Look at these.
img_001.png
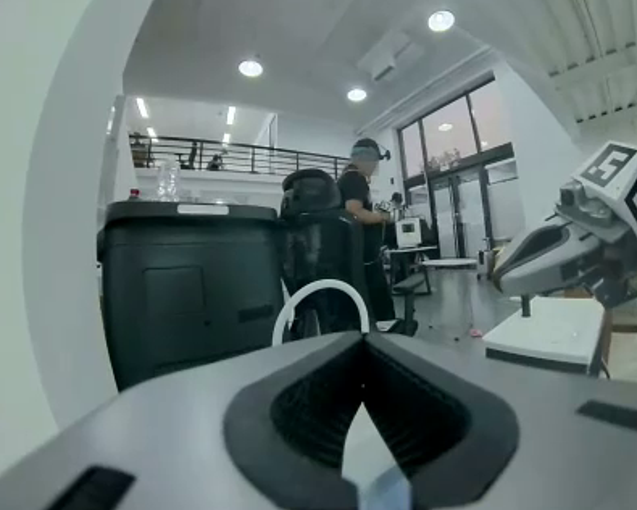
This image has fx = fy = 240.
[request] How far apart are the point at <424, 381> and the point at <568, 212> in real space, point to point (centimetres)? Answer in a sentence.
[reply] Going straight from the point at <424, 381> to the point at <568, 212> covers 26.7 centimeters.
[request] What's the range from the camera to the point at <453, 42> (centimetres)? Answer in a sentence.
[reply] The picture puts the point at <453, 42> at a depth of 320.7 centimeters.
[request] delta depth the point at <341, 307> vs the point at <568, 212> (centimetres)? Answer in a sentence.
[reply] In this image, the point at <341, 307> is behind the point at <568, 212> by roughly 76.7 centimeters.
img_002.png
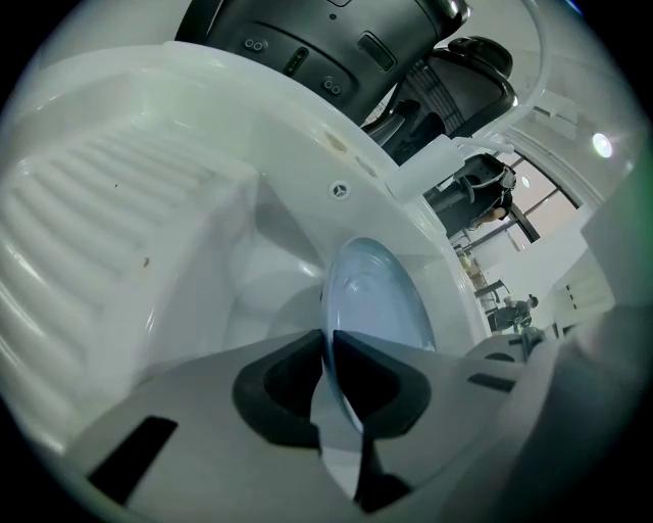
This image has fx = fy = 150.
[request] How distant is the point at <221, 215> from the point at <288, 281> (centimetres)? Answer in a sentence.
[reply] The point at <288, 281> and the point at <221, 215> are 13.6 centimeters apart.
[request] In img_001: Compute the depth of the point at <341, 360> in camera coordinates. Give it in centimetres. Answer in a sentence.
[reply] Looking through the camera, the point at <341, 360> is about 9.6 centimeters away.
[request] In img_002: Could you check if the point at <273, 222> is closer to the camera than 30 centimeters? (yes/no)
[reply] Yes
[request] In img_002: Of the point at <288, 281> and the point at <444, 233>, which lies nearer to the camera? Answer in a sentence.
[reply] Between the point at <288, 281> and the point at <444, 233>, the one closer to the camera is the point at <288, 281>.
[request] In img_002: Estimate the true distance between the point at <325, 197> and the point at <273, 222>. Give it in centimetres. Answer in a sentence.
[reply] From the point at <325, 197> to the point at <273, 222> it is 7.9 centimeters.
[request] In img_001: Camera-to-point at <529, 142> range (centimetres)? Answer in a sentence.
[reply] The point at <529, 142> has a depth from the camera of 308.2 centimeters.
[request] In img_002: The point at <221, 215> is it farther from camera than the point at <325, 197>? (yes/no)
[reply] No
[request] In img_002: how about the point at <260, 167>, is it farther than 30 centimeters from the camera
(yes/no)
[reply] No
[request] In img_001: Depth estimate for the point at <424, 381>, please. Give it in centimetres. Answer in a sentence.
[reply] From where the picture was taken, the point at <424, 381> is about 7.2 centimeters away.
